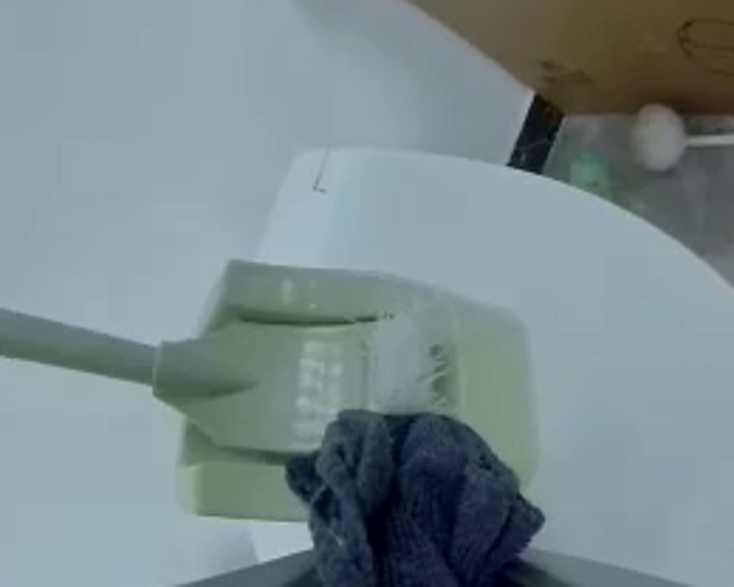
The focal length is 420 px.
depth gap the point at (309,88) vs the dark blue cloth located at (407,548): 60.7cm
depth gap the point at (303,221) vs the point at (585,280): 34.6cm
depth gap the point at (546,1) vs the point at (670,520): 41.1cm
